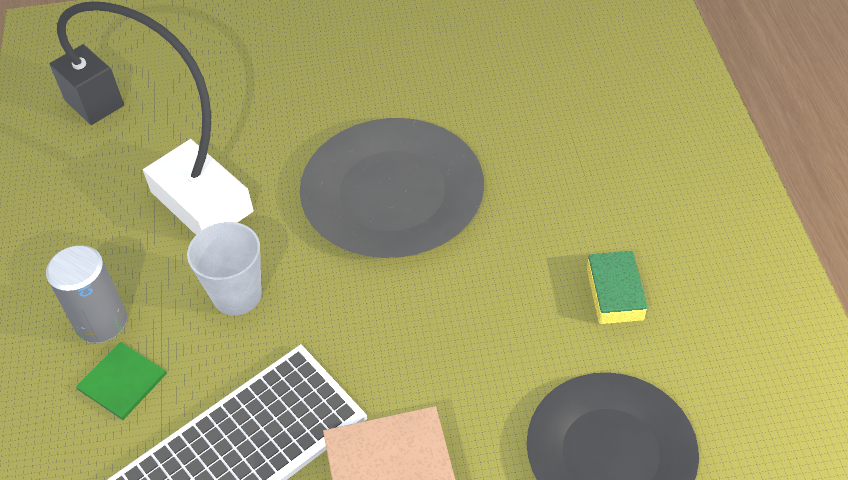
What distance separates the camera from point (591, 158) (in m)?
1.481

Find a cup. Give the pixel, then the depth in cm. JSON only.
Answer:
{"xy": [227, 259], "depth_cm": 134.8}

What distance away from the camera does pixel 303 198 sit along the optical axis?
1434 mm

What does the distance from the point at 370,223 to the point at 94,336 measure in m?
0.381

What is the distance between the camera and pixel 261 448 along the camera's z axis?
120.4 cm

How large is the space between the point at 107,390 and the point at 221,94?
1.691ft

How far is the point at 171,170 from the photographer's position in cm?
142.5

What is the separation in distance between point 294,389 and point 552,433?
0.307 meters

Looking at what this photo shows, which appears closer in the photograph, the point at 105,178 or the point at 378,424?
the point at 378,424

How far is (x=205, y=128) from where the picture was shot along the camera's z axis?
1.376m

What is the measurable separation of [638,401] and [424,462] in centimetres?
26.9

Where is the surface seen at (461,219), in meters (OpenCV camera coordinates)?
(0.050, -0.027, 1.403)

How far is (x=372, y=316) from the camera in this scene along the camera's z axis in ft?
4.364

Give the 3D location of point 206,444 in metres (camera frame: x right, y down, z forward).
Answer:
(-0.249, 0.234, 1.209)

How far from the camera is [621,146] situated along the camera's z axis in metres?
1.493

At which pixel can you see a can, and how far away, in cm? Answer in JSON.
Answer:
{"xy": [87, 293], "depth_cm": 123.9}

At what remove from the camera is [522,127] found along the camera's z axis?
59.93 inches

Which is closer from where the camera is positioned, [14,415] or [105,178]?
[14,415]
